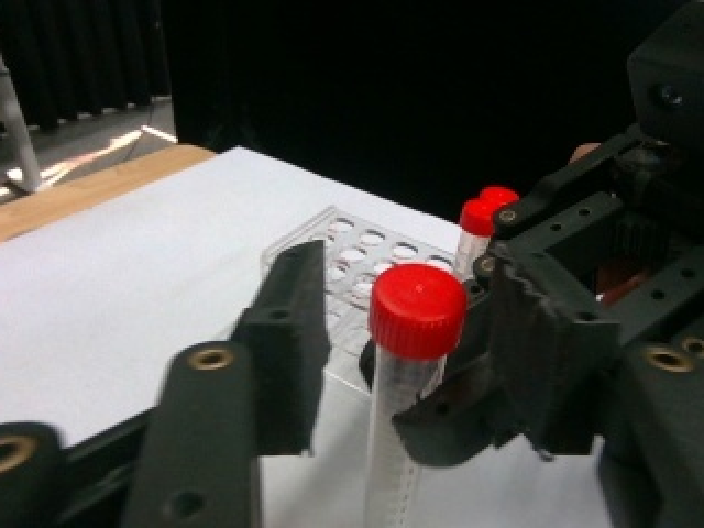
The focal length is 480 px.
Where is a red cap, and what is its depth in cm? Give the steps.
Position in the image: (419, 293)
Edge pixels: (370, 312), (465, 312)
Size in pixels = 465 − 370 = 95 px
True size ≈ 2.3 cm
Depth = focal length × true size ÷ size in pixels = 480 × 2.3 ÷ 95 = 11.6 cm
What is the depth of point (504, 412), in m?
0.121
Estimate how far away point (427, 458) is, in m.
0.121
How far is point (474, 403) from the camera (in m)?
0.114
